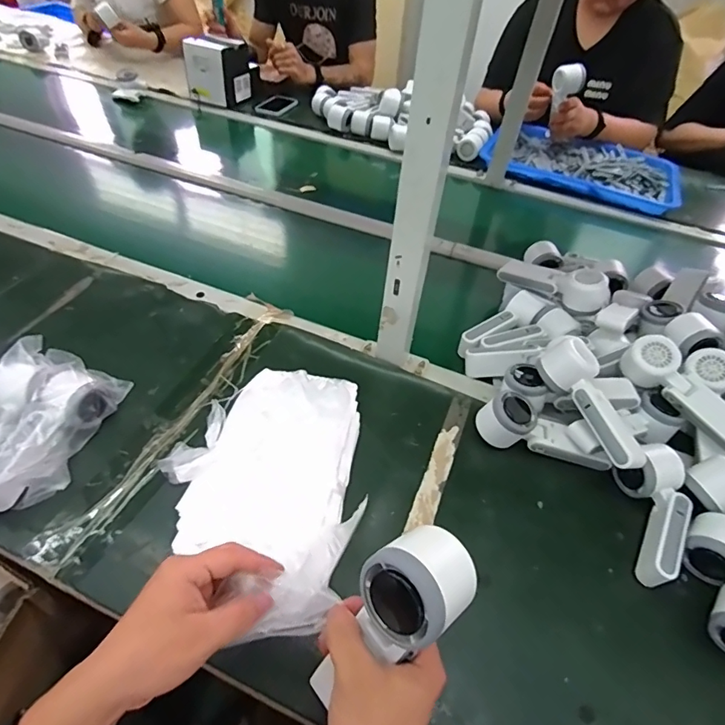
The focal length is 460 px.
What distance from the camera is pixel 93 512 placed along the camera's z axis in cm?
49.0

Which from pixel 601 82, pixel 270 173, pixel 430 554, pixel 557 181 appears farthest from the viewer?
pixel 270 173

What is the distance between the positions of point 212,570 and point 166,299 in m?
0.50

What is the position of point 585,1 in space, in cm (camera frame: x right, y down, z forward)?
(60.4, -97.7, 125.0)

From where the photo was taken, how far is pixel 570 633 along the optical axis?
45.0 centimetres

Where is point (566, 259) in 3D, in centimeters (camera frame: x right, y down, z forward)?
(36.7, -18.6, 83.1)

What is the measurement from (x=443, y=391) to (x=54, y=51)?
5.593ft

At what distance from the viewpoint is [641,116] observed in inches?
53.99

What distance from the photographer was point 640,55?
1.32 meters

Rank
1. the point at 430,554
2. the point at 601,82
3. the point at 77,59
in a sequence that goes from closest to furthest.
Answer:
1. the point at 430,554
2. the point at 601,82
3. the point at 77,59

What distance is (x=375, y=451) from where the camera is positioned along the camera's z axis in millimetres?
572

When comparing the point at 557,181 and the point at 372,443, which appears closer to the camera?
the point at 372,443

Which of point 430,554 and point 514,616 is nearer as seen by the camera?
point 430,554

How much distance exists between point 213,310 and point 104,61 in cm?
144.3

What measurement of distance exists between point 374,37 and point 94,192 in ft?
4.36

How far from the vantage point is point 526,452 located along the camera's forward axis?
58.1cm

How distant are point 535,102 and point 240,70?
2.644ft

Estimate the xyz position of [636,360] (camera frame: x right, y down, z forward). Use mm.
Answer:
(349, -3, 588)

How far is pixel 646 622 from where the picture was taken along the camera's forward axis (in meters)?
0.46

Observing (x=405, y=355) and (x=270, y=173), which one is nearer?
(x=405, y=355)

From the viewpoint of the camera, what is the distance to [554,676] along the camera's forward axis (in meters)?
0.43

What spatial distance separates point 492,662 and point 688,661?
0.19 m

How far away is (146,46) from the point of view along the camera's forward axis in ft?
5.00
